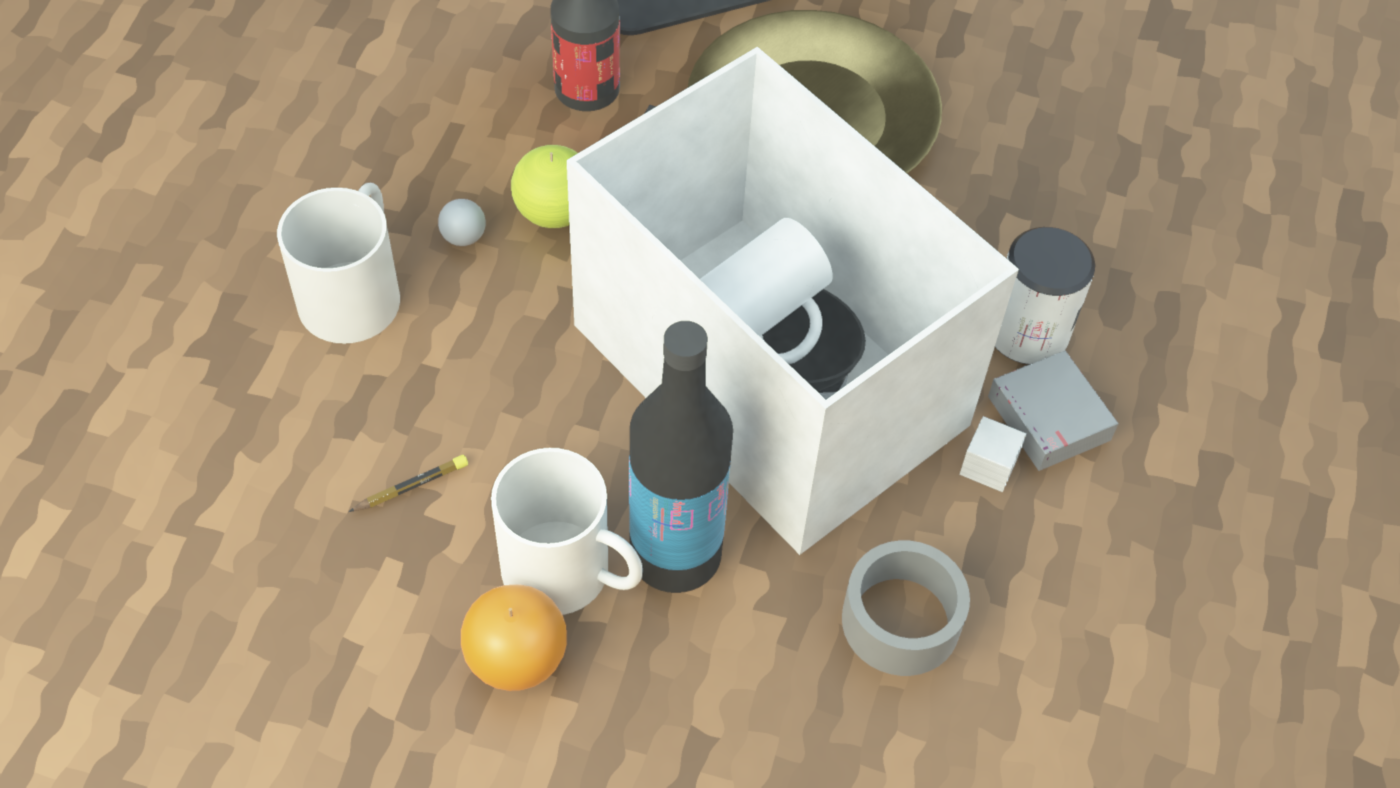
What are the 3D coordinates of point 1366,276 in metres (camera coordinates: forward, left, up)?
(1.568, -0.621, 0.109)

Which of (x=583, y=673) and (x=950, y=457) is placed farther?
(x=950, y=457)

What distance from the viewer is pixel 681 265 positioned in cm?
126.9

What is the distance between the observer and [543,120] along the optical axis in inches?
64.62

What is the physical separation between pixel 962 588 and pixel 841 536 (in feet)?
0.40

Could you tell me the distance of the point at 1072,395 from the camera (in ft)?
4.75

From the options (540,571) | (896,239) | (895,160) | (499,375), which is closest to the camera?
(540,571)

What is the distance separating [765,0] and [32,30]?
0.74 metres

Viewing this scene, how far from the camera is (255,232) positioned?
1552 millimetres

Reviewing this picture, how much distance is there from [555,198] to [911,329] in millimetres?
341

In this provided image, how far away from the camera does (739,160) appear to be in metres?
1.50

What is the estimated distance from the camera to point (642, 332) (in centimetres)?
139.2

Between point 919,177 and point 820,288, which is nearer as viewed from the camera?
point 820,288

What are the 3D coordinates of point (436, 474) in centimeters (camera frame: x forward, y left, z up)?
(140.6, 22.0, -6.7)

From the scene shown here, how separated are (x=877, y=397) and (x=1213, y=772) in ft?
1.28

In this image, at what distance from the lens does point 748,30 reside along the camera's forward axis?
1.69 m

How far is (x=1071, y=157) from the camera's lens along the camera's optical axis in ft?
5.37
